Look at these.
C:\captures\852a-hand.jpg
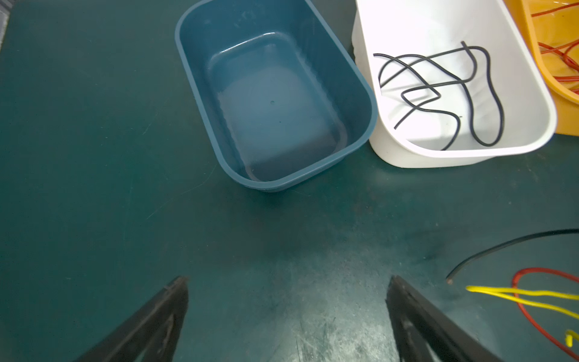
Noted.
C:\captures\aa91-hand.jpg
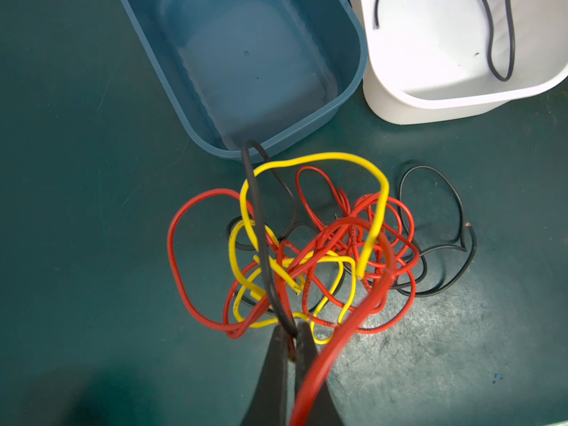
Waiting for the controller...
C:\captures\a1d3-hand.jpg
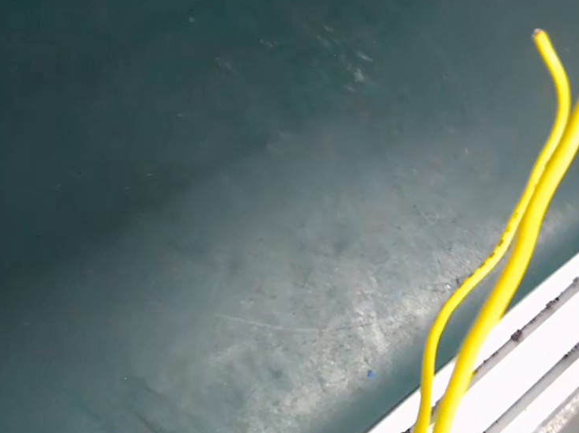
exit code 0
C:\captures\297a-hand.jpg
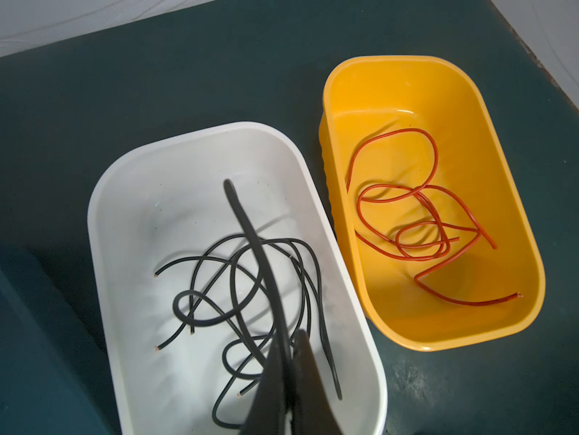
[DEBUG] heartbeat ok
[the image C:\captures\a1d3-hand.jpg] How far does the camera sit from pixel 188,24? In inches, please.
~9.8 in
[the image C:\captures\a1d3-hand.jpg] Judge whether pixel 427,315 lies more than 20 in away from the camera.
no
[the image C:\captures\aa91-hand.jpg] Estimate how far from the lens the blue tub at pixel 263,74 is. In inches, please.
~10.1 in
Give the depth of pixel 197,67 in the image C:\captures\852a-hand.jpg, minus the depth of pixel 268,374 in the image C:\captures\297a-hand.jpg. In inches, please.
7.3 in
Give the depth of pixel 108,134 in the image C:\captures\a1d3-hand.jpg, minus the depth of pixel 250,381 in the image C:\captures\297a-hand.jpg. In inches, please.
1.3 in
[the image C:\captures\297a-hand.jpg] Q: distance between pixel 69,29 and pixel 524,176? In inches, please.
~22.3 in
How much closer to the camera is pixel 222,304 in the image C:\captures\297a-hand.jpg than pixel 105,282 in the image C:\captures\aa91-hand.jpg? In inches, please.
1.5 in
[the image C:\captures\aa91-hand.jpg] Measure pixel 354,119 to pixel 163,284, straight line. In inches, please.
~10.3 in
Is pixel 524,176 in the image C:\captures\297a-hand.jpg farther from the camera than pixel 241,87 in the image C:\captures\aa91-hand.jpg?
yes
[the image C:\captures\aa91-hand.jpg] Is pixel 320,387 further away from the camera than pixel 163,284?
no
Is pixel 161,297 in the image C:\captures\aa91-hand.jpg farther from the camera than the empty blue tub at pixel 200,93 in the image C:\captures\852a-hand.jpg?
yes
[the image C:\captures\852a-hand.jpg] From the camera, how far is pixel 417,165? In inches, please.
~8.8 in
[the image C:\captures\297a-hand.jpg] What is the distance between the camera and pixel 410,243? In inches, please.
~10.2 in
